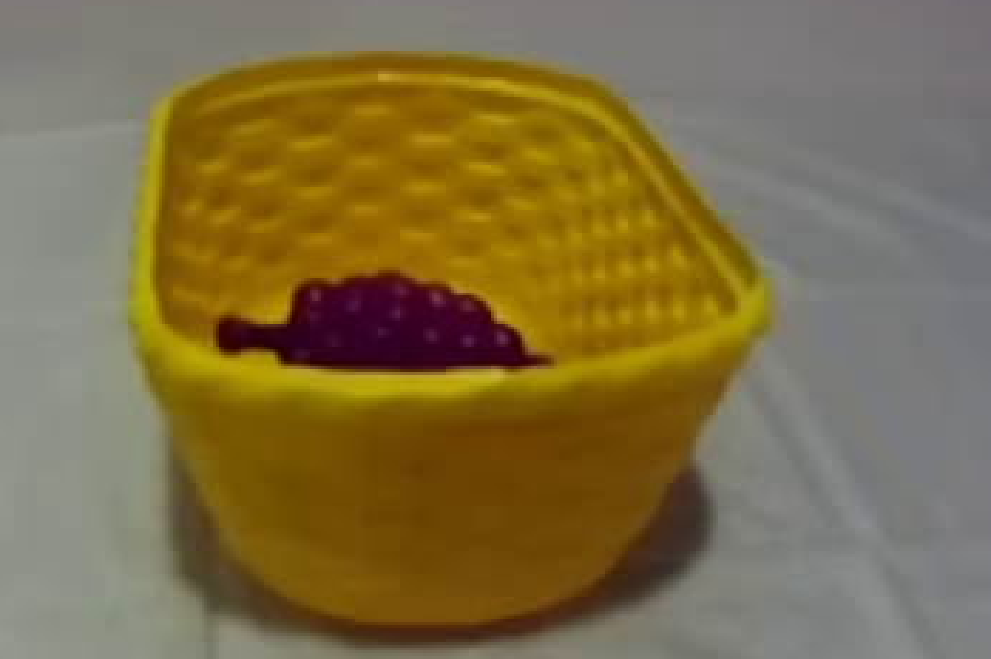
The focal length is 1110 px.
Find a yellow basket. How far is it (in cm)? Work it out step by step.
Position in the image: (424, 495)
Edges: (137, 339), (753, 339)
Size in pixels = 753 - 137 = 616 px
Actual size ≈ 16.3 cm
Distance from the camera = focal length * actual size / size in pixels = 1110 * 16.3 / 616 = 29.4 cm
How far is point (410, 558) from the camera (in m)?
0.31
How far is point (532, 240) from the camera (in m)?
0.43
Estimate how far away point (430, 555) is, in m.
0.31
